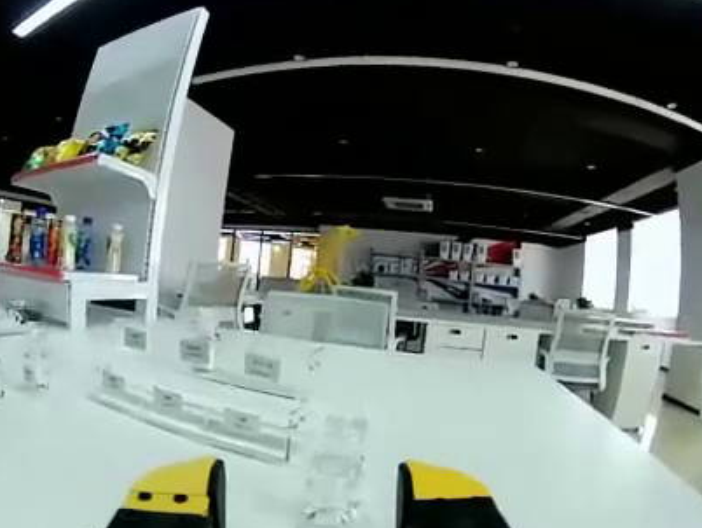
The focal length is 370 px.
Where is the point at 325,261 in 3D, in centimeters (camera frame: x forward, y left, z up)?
(277.4, 18.9, 2.0)

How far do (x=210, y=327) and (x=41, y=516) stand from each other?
360 mm

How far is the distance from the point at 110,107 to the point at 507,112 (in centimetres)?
338.7

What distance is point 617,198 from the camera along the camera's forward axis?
4.437 m

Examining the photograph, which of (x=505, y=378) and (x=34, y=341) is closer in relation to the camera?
(x=34, y=341)

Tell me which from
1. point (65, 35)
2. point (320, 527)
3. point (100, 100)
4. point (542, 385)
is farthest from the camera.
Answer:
point (65, 35)

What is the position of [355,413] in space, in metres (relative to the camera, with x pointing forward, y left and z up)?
(0.578, -0.011, -0.247)

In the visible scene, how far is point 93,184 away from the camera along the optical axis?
1108 mm

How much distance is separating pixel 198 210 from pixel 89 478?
11.450 feet

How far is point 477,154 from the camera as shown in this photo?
4282 mm

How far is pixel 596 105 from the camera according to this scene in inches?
106.14

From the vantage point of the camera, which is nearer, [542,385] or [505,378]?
[542,385]

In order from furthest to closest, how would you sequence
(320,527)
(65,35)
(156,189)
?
(65,35), (156,189), (320,527)

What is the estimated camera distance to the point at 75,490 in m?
0.221

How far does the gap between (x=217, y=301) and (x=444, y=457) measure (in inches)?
81.08

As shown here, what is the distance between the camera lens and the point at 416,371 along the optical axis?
0.924m

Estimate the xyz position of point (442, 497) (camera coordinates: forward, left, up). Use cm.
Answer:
(8.0, -2.5, -6.0)

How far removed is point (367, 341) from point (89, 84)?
182.2 cm

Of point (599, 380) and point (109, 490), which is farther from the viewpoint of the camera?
point (599, 380)

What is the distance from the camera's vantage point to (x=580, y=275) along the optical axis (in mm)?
5480

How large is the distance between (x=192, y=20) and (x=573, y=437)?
184.1cm

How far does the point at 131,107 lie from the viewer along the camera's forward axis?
4.110 ft

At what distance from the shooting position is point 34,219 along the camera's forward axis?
0.934m
